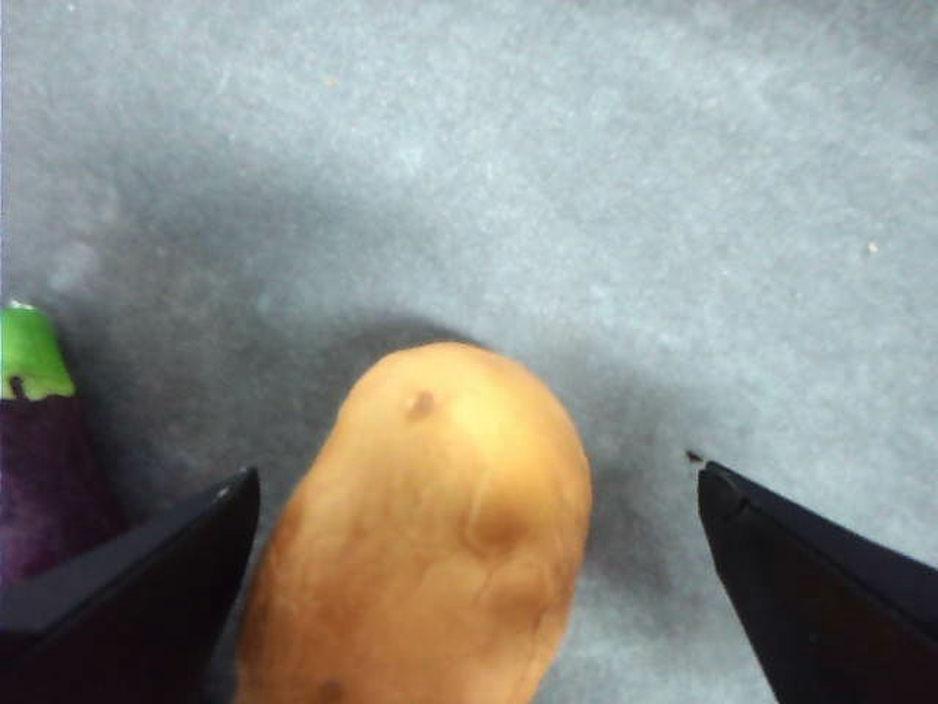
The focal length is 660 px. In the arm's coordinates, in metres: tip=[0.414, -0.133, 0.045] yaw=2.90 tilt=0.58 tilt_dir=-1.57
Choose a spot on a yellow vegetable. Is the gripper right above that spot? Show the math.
Yellow vegetable: at (418, 571)
Spot straight below the gripper: (480, 487)
Error right in the picture ~ -0.007 m
Error up in the picture ~ -0.013 m
Picture right, in the arm's axes = (cos(yaw), sin(yaw)) = (cos(2.90), sin(2.90)) = (-0.971, 0.239)
Picture up, in the arm's axes = (-sin(yaw), cos(yaw)) = (-0.239, -0.971)
Move = error right * picture right + error up * picture up = -0.007 * (-0.971, 0.239) + (-0.013) * (-0.239, -0.971) = (0.010, 0.011) m
Target = tip + move = (0.414, -0.133) + (0.010, 0.011) = (0.424, -0.122) m
Distance to move = sqrt(0.010**2 + 0.011**2) = 0.015 m
Lined up (within 0.02 m)? 0.015 < 0.02, so yes
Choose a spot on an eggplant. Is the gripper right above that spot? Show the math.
Eggplant: at (60, 509)
Spot straight below the gripper: (480, 487)
Error right in the picture ~ -0.099 m
Error up in the picture ~ -0.004 m
Picture right, in the arm's axes = (cos(yaw), sin(yaw)) = (cos(2.90), sin(2.90)) = (-0.971, 0.239)
Picture up, in the arm's axes = (-sin(yaw), cos(yaw)) = (-0.239, -0.971)
Move = error right * picture right + error up * picture up = -0.099 * (-0.971, 0.239) + (-0.004) * (-0.239, -0.971) = (0.097, -0.020) m
Target = tip + move = (0.414, -0.133) + (0.097, -0.020) = (0.511, -0.153) m
Distance to move = sqrt(0.097**2 + (-0.020)**2) = 0.099 m
Lined up (within 0.02 m)? 0.099 >= 0.02, so no
